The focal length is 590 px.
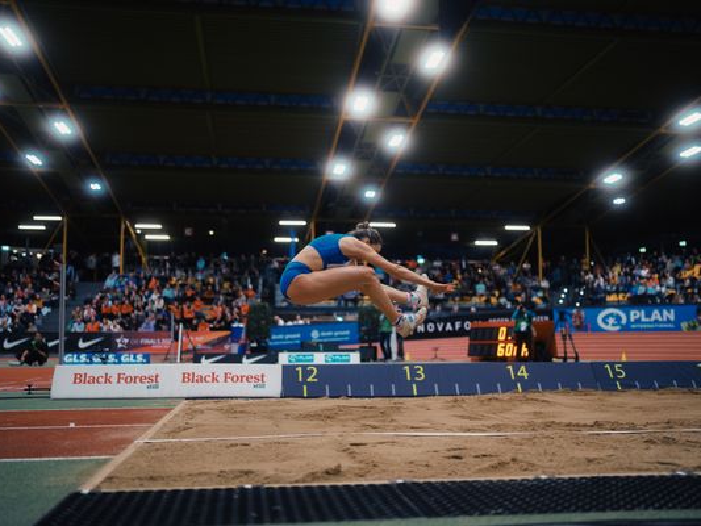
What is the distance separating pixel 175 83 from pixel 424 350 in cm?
1498

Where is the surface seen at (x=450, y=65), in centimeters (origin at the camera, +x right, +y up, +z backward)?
(352, 697, -2056)

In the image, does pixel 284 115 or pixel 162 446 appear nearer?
pixel 162 446

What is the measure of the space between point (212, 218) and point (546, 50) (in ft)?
75.6

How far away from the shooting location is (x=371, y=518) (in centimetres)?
343

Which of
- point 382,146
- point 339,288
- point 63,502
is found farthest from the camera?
point 382,146

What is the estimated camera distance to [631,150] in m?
27.0

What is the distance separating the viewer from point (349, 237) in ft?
21.5

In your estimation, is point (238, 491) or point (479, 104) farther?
point (479, 104)

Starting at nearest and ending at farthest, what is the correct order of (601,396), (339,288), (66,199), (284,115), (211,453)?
(211,453) < (339,288) < (601,396) < (284,115) < (66,199)

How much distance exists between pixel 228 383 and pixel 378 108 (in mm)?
16037

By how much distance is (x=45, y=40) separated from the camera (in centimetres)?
1888

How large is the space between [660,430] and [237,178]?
2539 cm

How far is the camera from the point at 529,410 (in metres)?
8.09

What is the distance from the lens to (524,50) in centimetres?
1965

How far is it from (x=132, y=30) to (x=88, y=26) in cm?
131

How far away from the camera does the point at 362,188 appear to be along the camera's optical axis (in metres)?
31.4

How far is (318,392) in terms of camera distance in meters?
10.7

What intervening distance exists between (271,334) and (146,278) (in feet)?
47.3

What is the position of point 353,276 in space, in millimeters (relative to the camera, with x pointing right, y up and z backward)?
(30, -151, -6403)

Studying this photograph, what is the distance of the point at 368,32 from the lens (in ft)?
60.6

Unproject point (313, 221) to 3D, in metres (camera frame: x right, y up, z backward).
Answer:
(-2.13, 2.40, -33.97)

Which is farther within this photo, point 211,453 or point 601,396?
point 601,396
